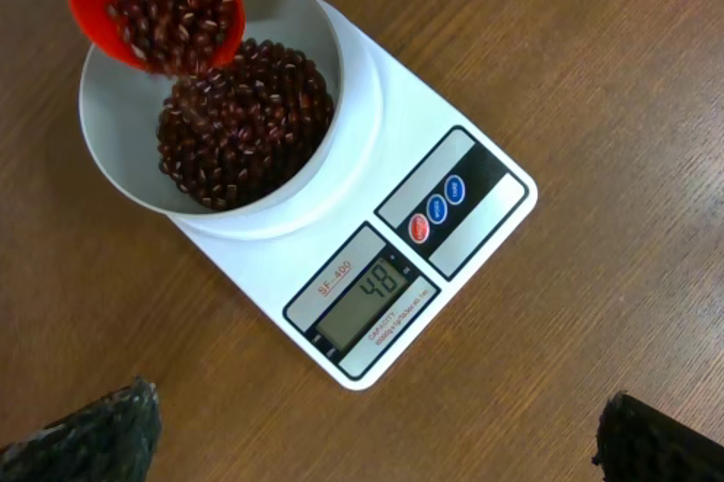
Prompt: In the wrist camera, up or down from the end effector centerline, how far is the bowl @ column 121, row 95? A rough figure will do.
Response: up 40 millimetres

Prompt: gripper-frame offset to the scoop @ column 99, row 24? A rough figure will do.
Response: left 103 millimetres / up 71 millimetres / forward 116 millimetres

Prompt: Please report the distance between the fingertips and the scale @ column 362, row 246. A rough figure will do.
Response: 164 millimetres

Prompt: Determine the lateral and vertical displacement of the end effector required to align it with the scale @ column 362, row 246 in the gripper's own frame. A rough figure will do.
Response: left 13 millimetres / down 39 millimetres

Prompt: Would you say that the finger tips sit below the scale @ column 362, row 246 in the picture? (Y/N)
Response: Y

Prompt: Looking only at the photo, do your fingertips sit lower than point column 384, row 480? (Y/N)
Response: N

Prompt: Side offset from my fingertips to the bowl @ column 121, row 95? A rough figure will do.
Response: left 128 millimetres

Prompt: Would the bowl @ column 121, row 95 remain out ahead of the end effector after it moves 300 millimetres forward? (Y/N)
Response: N

